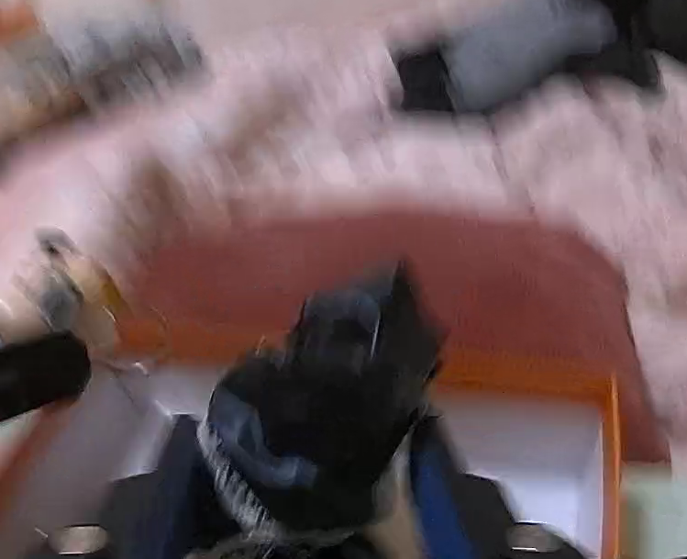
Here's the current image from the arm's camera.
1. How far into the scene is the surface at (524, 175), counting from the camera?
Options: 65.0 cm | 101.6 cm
65.0 cm
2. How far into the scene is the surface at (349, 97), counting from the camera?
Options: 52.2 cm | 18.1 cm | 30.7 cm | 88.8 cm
88.8 cm
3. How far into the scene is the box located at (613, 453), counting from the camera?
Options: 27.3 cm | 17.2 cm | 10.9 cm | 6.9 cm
17.2 cm
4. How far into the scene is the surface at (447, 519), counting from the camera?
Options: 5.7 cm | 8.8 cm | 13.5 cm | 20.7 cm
8.8 cm
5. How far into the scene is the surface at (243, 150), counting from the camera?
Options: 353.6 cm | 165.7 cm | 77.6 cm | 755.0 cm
77.6 cm
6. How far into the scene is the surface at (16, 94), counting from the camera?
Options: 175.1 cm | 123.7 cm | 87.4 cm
123.7 cm
